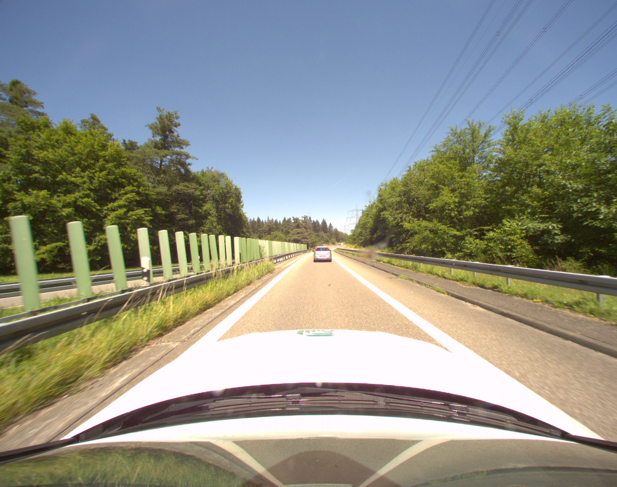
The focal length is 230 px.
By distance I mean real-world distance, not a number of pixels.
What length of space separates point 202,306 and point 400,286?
21.5 feet

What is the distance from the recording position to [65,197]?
21505mm

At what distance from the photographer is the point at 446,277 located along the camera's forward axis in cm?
883

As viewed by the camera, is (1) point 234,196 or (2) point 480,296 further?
(1) point 234,196

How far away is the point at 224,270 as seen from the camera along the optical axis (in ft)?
25.9

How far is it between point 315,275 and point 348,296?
4934 millimetres

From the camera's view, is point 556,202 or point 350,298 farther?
point 556,202

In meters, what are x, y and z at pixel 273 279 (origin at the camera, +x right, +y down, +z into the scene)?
(-1.75, 1.64, 10.36)

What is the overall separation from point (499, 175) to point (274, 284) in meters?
15.2

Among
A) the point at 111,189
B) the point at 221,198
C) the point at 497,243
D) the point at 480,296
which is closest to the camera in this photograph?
the point at 480,296

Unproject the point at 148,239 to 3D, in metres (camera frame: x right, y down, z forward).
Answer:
(-3.54, -0.05, 4.98)

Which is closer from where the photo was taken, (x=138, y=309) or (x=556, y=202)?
(x=138, y=309)

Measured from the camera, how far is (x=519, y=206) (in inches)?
507

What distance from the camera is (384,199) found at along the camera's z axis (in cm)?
3677

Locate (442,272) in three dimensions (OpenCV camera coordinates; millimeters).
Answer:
(5260, 1219, 9347)

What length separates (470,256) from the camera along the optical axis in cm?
1558

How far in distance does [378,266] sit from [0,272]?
1315 inches

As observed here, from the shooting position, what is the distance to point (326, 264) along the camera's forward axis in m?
18.7

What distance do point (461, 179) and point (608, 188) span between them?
261 inches

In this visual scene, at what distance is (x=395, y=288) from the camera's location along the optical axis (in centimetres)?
791

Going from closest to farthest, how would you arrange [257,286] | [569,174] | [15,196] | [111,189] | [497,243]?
[257,286]
[569,174]
[497,243]
[15,196]
[111,189]

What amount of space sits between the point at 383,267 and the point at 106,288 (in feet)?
41.8

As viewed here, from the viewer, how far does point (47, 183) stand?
23.7 m
